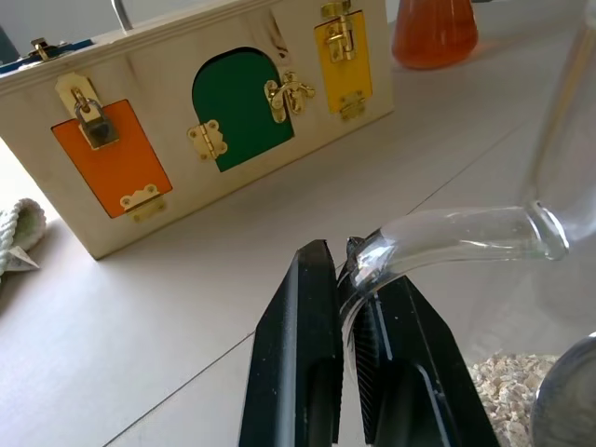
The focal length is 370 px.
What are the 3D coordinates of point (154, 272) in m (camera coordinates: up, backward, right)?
(-0.030, -0.241, -0.095)

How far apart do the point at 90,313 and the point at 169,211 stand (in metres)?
0.089

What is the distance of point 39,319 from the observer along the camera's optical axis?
23.0 cm

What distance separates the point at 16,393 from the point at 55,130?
146mm

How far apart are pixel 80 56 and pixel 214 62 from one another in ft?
0.257

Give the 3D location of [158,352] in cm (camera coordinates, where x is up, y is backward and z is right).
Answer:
(-6.5, -18.8, -7.2)

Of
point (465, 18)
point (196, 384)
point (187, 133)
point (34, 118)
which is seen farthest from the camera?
point (465, 18)

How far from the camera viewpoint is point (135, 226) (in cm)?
26.9

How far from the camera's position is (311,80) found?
0.942 ft

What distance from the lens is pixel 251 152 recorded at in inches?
11.35

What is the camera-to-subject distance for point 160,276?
0.776 ft

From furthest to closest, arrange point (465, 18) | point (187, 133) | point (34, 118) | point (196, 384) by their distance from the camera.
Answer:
1. point (465, 18)
2. point (187, 133)
3. point (34, 118)
4. point (196, 384)

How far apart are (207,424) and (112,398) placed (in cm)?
5.5

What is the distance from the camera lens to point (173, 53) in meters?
0.226

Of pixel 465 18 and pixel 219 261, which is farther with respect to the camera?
pixel 465 18

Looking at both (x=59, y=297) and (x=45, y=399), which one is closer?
(x=45, y=399)

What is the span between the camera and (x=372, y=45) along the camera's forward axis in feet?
0.994

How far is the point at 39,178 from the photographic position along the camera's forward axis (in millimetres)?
224

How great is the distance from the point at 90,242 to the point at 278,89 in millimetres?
176

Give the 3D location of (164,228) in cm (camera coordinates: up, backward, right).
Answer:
(-0.2, -27.9, -10.2)

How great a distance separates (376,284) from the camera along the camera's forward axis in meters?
0.072

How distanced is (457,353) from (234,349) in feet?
0.442

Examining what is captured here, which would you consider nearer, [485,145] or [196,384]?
[196,384]
